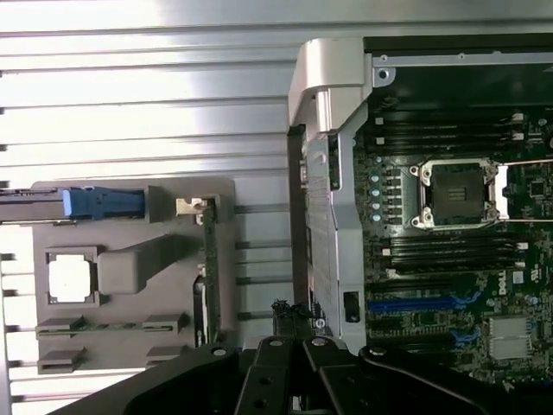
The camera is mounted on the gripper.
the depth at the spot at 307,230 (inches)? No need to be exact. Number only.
14

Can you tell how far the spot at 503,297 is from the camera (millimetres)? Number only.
370

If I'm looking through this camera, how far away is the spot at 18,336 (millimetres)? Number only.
377

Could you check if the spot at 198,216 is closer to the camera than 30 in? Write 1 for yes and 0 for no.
1

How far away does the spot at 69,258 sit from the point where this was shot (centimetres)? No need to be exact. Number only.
35

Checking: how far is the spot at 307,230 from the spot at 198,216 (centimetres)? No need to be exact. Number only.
12

